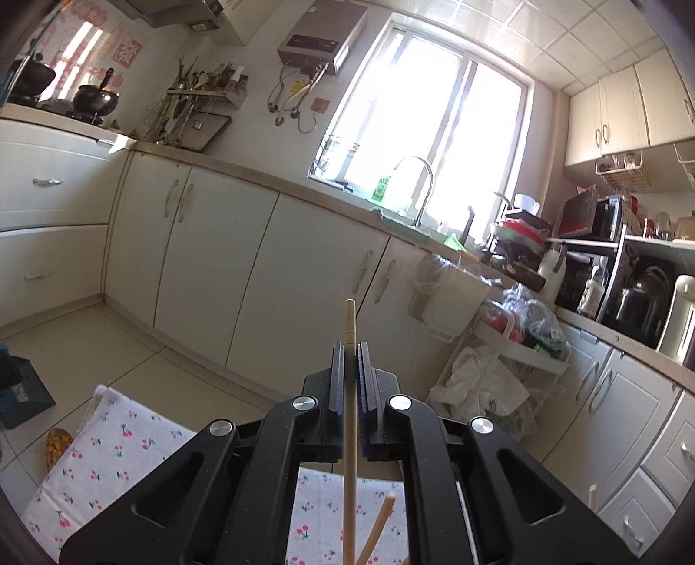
tap position in the image: 431,184
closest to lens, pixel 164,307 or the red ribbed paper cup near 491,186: can't see any red ribbed paper cup
pixel 359,68 camera distance: 119.2 centimeters
